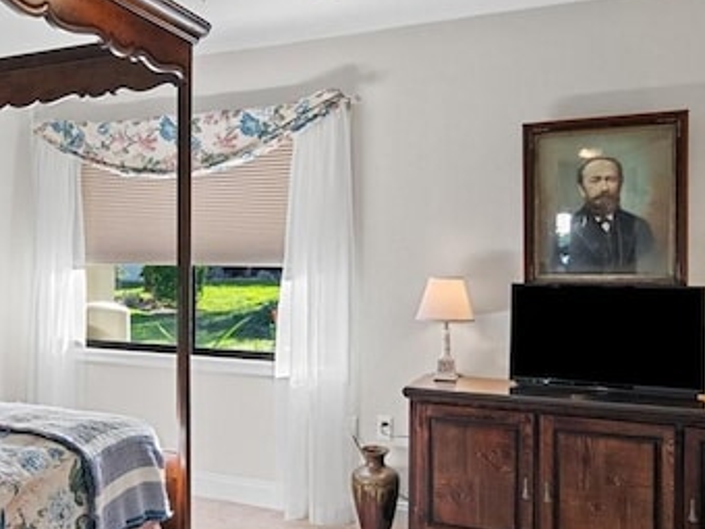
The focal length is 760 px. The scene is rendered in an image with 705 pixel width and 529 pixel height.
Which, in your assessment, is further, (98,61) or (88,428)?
(98,61)

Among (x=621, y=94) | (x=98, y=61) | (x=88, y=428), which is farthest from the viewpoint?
(x=621, y=94)

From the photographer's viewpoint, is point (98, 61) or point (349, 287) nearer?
point (98, 61)

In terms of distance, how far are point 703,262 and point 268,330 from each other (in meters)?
2.19

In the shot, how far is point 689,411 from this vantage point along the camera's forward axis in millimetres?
3071

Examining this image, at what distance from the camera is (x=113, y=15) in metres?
2.18

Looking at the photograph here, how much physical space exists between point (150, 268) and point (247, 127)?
1159 mm

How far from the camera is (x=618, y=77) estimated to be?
3.65 m

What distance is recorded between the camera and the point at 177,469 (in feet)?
9.13

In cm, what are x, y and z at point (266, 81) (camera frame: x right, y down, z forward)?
(-49, -102, 422)

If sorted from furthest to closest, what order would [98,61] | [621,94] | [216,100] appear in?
1. [216,100]
2. [621,94]
3. [98,61]

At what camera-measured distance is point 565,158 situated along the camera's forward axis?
143 inches

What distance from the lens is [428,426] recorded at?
340 centimetres

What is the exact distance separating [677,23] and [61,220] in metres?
3.43

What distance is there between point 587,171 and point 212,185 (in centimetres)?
201

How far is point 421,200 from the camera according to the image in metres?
3.94

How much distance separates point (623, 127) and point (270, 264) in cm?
189

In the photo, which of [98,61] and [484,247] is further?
[484,247]

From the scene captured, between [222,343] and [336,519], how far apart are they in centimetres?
119

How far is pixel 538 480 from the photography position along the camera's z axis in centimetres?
327

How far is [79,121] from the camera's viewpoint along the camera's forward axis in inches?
181

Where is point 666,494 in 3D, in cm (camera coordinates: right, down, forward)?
(117, 87, 311)

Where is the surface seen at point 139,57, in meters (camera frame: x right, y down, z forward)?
(-0.69, -0.67, 2.38)
